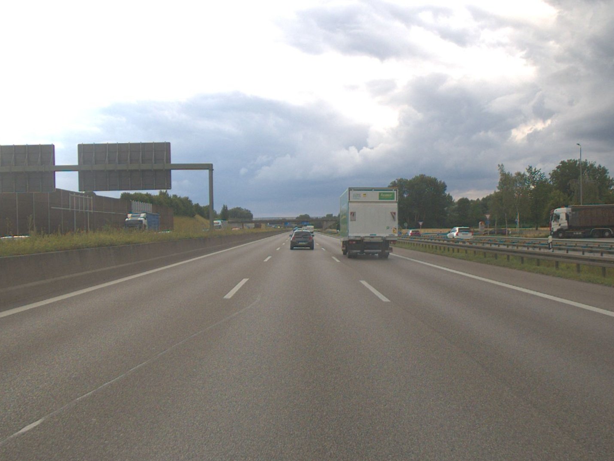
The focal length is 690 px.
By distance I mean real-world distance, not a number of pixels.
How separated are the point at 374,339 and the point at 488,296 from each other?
6627mm

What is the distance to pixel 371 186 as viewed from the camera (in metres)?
33.8

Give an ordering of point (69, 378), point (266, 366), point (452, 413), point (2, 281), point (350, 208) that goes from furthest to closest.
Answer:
point (350, 208) > point (2, 281) > point (266, 366) > point (69, 378) > point (452, 413)

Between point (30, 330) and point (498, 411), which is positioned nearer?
point (498, 411)

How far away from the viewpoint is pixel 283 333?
9.98 meters

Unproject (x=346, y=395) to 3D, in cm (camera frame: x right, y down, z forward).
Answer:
(36, 143, 630)

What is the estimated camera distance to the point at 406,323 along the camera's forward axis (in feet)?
36.9

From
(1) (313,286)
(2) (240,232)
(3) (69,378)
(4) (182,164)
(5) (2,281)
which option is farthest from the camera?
(2) (240,232)

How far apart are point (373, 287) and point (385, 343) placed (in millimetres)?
8627

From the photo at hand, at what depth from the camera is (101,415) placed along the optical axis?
564 cm

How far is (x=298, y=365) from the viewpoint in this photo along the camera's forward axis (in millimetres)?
7701

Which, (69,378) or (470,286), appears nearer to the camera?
(69,378)

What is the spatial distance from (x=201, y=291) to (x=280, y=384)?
33.6ft

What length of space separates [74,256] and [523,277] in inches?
532

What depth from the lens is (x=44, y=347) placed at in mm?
9007

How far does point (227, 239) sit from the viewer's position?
58.6 metres

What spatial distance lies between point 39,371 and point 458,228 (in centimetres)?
6504

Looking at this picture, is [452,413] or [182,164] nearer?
[452,413]

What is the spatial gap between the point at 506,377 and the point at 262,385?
2.53 meters

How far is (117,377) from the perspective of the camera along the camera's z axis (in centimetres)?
715

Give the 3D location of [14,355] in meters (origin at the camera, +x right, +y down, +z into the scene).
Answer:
(-3.53, 1.43, 8.41)

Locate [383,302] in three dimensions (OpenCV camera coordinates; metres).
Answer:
(1.59, 1.42, 14.32)

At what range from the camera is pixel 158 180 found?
217 ft
